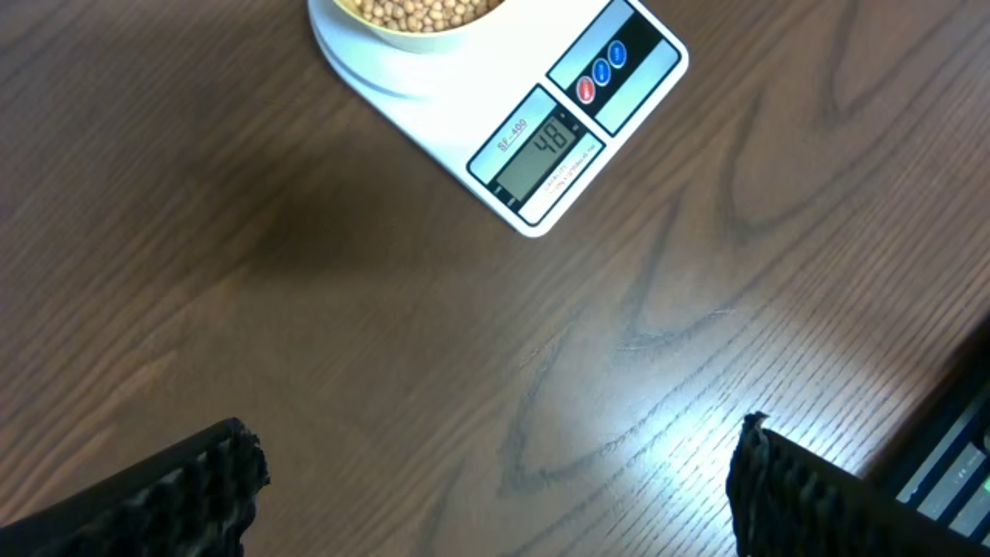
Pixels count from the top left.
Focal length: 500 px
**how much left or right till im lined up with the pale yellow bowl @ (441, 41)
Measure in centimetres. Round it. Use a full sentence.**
To line the gripper up with the pale yellow bowl @ (441, 41), it needs to move 3cm left.

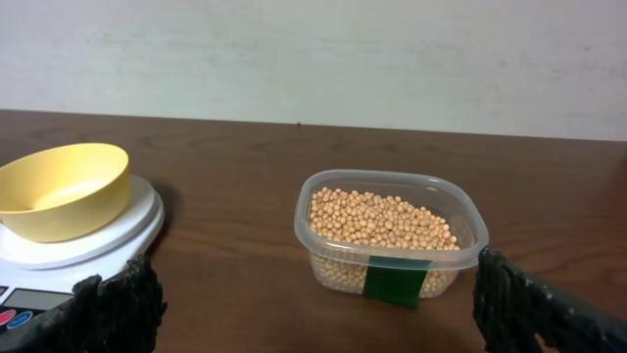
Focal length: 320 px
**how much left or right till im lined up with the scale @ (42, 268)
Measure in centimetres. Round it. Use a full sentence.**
To line the gripper up with the scale @ (42, 268), it needs to move 23cm left.

